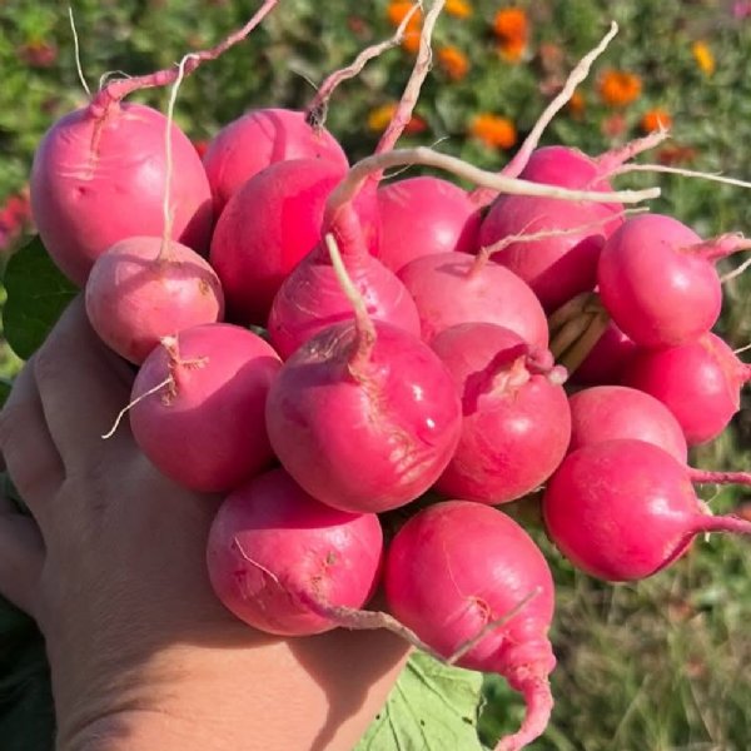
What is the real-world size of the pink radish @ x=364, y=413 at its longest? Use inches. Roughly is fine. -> about 2 inches
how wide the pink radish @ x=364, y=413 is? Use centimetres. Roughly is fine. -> about 4 centimetres
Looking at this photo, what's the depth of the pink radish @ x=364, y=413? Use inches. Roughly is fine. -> about 13 inches
